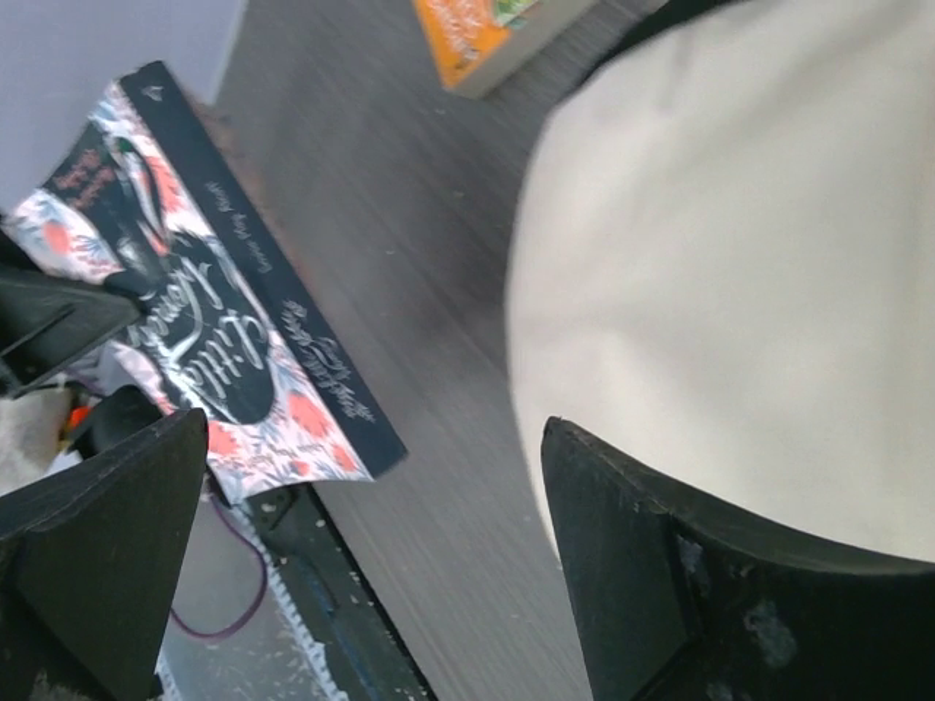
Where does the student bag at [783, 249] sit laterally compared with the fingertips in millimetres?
158 to the right

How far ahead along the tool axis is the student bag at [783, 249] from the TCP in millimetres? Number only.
105

